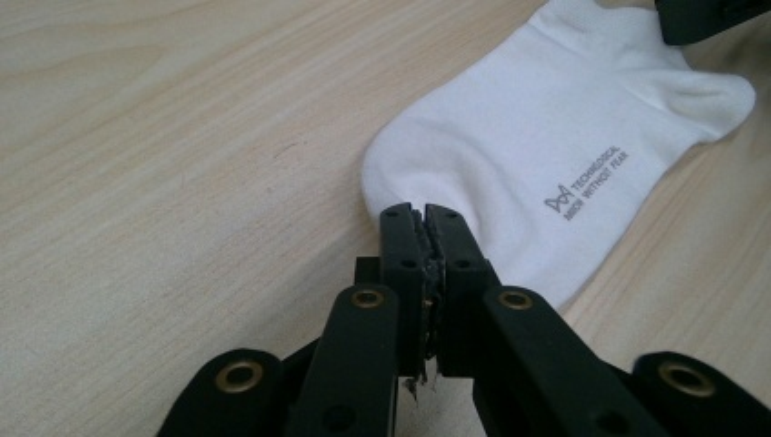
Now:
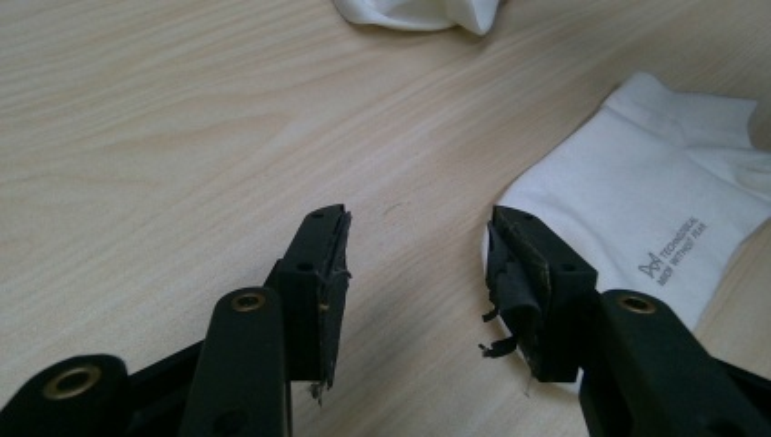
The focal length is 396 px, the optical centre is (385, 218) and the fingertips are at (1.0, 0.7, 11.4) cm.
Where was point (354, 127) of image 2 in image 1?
[244, 59]
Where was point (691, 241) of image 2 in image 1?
[609, 171]
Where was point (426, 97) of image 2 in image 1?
[336, 21]
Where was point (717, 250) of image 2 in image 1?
[636, 180]
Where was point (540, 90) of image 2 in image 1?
[473, 10]
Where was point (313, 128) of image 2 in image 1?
[194, 61]
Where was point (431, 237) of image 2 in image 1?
[329, 179]
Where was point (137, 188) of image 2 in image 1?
out of view
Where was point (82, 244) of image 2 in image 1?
out of view
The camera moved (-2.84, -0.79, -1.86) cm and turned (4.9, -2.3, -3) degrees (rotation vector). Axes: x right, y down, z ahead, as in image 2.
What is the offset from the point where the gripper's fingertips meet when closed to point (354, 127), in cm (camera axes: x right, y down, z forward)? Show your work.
Same point in image 1: (244, 59)
Lens distortion: small
Corrected for the turn = (244, 59) rotated by (-4.9, 2.3, 3) degrees = (273, 92)
Parallax in x = 273 - 354 = -81 px
Pixels from centre = 273 - 385 = -112 px
Depth = (focal length * move right - pixels from centre * move ahead) / parallax = (396 * (-2.84) - (-112) * (-1.86)) / (-81) = (-1124.64 - 208.32) / (-81) = -1332.96 / (-81) = 16.5 cm
Right of the camera = (x - centre x) * depth / focal length = (354 - 385) * 16.5 / 396 = -1.3 cm
Down from the camera = (y - centre y) * depth / focal length = (127 - 218) * 16.5 / 396 = -3.8 cm
From the fingertips = (right, down, depth) - fingertips = (-1.3, -3.8, 16.5) - (1.0, 0.7, 11.4) = (-2.3, -4.5, 5.1) cm
Between the fingers? no
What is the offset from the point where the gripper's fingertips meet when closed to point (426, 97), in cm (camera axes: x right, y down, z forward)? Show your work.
Same point in image 1: (336, 21)
Lens distortion: small
Corrected for the turn = (336, 21) rotated by (-4.9, 2.3, 3) degrees = (363, 60)
Parallax in x = 363 - 426 = -63 px
Pixels from centre = 363 - 385 = -22 px
Depth = (focal length * move right - pixels from centre * move ahead) / parallax = (396 * (-2.84) - (-22) * (-1.86)) / (-63) = (-1124.64 - 40.92) / (-63) = -1165.56 / (-63) = 18.5 cm
Right of the camera = (x - centre x) * depth / focal length = (426 - 385) * 18.5 / 396 = 1.9 cm
Down from the camera = (y - centre y) * depth / focal length = (97 - 218) * 18.5 / 396 = -5.7 cm
From the fingertips = (right, down, depth) - fingertips = (1.9, -5.7, 18.5) - (1.0, 0.7, 11.4) = (0.9, -6.4, 7.1) cm
Between the fingers? no
